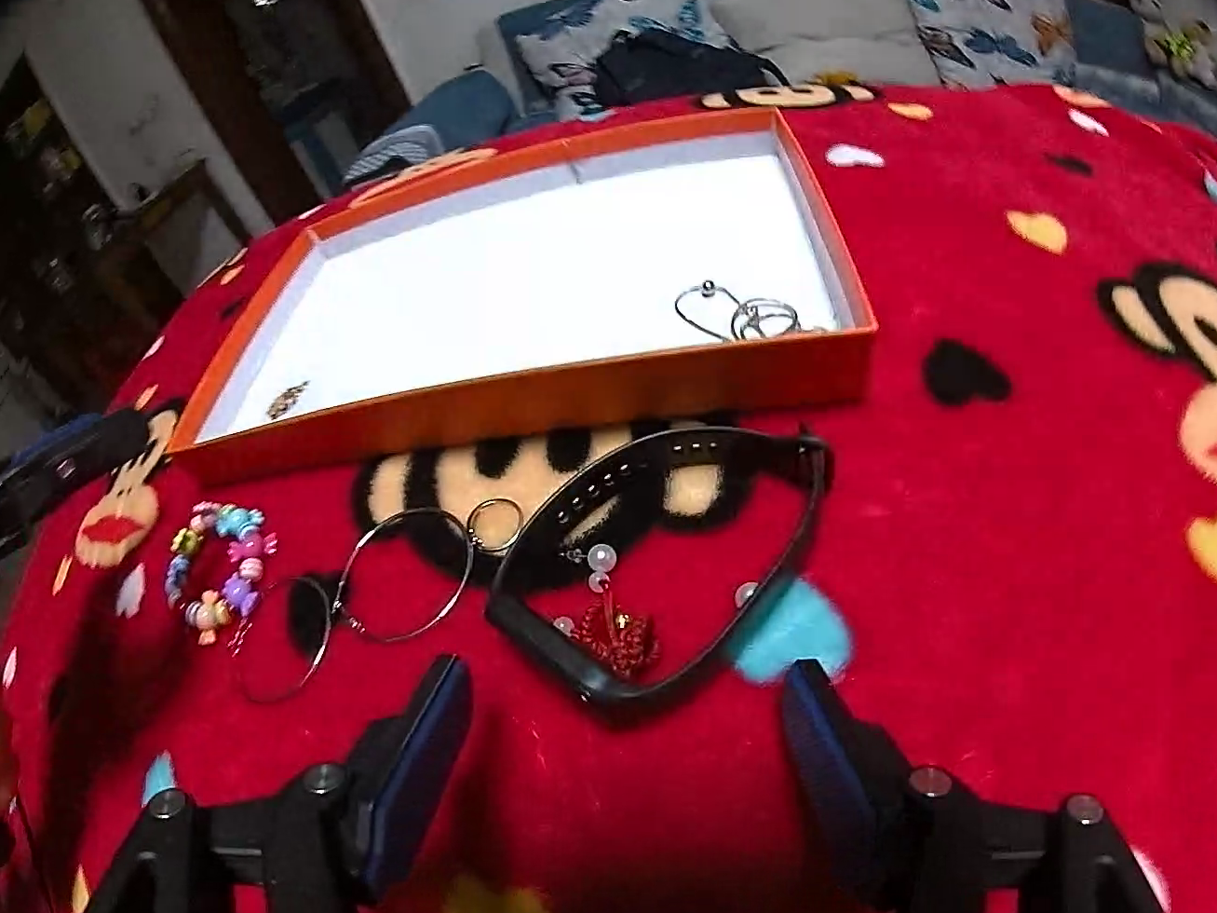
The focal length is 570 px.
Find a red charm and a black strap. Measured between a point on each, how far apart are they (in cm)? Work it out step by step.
Red charm: at (622, 640), depth ≈ 13.3 cm
Black strap: at (798, 459), depth ≈ 15.2 cm
Offset across the image ≈ 6.6 cm
Depth offset = 15.2 - 13.3 = 1.9 cm
Straight-line distance = √(offset across the image² + depth offset²) = √(6.6² + 1.9²) = 6.9 cm
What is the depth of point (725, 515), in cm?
15.6
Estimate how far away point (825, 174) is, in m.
0.24
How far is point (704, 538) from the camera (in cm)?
15.4
